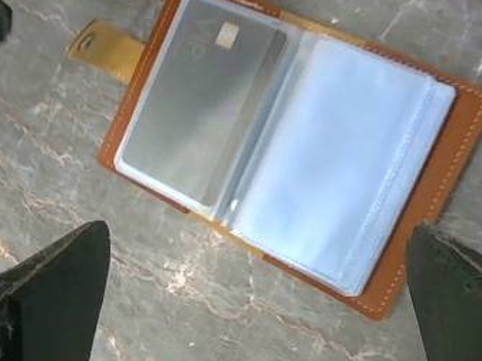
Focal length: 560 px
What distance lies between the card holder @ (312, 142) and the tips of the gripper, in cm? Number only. 10
